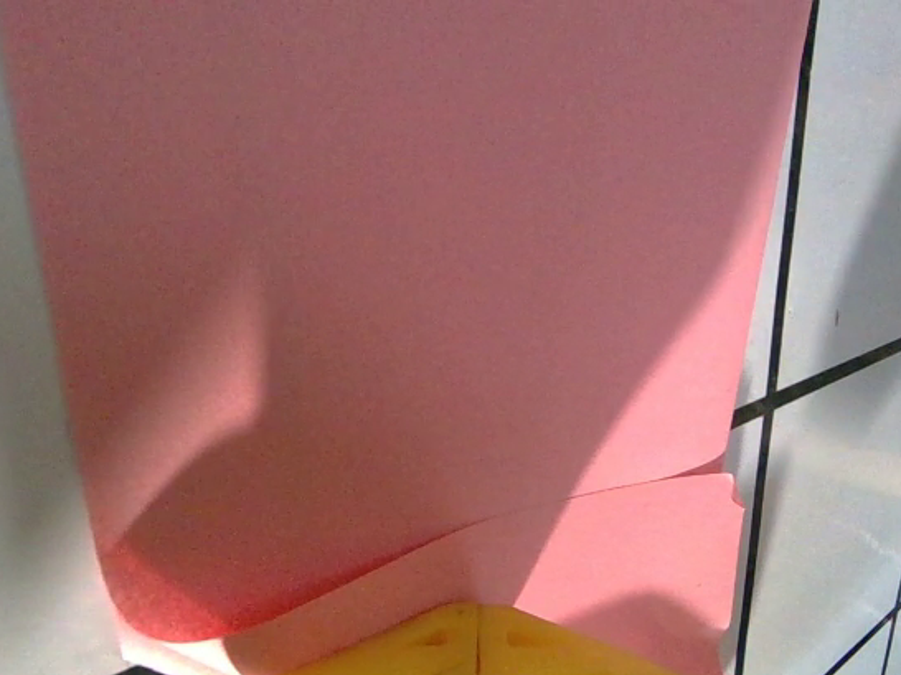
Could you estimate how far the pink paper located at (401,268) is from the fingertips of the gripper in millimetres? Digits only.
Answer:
54
